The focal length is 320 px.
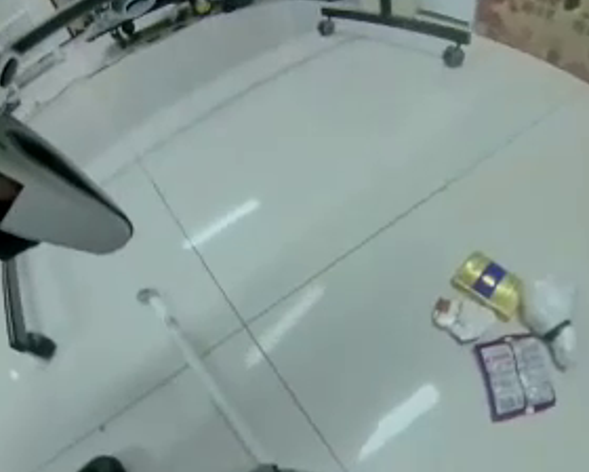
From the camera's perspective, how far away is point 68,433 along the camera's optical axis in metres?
0.37

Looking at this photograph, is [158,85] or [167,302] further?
[158,85]

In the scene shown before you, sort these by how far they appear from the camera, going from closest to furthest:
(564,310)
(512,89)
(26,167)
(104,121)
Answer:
1. (26,167)
2. (564,310)
3. (512,89)
4. (104,121)

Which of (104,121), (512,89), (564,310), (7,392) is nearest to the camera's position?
(564,310)

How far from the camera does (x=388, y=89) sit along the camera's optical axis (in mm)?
764

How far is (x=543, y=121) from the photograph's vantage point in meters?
0.62

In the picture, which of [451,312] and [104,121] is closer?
[451,312]

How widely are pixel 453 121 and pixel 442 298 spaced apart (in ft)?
1.42

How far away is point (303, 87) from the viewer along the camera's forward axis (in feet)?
2.74

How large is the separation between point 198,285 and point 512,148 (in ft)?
2.12

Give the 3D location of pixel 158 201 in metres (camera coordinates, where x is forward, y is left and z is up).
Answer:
(0.652, 0.287, 0.081)

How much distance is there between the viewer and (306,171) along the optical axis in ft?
2.02

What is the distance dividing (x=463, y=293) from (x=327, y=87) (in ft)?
2.08

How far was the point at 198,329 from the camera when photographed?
1.460 feet

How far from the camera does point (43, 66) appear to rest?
7.290 feet

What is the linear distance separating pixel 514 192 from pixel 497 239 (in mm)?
117

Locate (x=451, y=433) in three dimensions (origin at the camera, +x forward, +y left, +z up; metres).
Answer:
(0.301, -0.187, -0.220)

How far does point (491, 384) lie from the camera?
0.32 meters

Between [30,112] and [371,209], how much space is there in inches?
78.07

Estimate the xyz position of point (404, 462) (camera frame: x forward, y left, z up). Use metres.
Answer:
(0.291, -0.130, -0.250)

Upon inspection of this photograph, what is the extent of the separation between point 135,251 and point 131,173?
0.27 meters

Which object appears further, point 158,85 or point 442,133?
point 158,85

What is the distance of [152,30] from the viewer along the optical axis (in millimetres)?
1721
